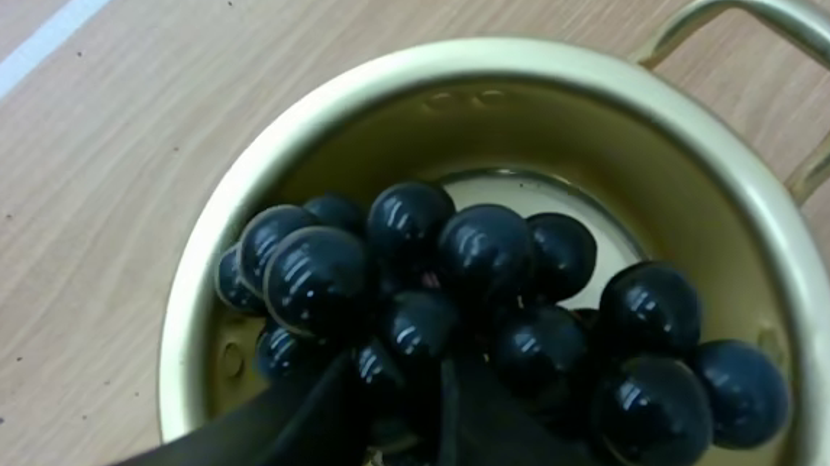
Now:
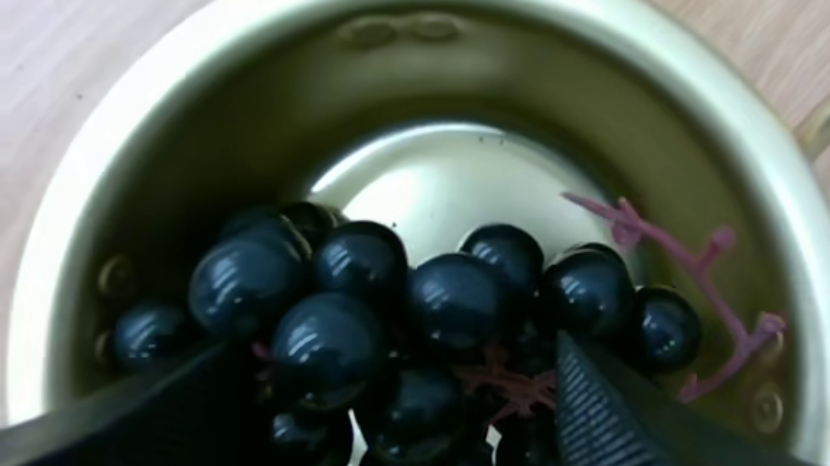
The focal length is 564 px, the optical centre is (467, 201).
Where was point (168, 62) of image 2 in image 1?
[287, 130]
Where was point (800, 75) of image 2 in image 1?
[795, 127]
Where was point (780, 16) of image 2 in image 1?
[775, 77]
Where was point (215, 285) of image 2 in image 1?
moved
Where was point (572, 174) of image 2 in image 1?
[601, 213]
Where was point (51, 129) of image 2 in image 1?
[151, 177]
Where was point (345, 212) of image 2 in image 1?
hidden
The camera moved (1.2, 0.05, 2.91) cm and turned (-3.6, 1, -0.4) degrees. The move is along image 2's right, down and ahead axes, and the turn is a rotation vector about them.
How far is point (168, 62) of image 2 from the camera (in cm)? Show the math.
In image 1: (287, 130)
Lens distortion: small
With the camera's turn undone = (287, 130) rotated by (3.6, -1, 0.4) degrees = (275, 92)
Parallax in x = 275 - 168 = 107 px
Pixels from centre = 275 - 467 = -192 px
Depth = (focal length * move right - pixels from centre * move ahead) / parallax = (564 * 1.2 - (-192) * 2.91) / 107 = (676.8 - (-558.72)) / 107 = 1235.52 / 107 = 11.5 cm
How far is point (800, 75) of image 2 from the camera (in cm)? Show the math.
In image 1: (795, 127)
Lens distortion: small
With the camera's turn undone = (795, 127) rotated by (3.6, -1, 0.4) degrees = (786, 94)
Parallax in y = 94 - 75 = 19 px
Pixels from centre = 94 - 201 = -107 px
Depth = (focal length * move down - pixels from centre * move ahead) / parallax = (564 * 0.05 - (-107) * 2.91) / 19 = (28.2 - (-311.37)) / 19 = 339.57 / 19 = 17.9 cm
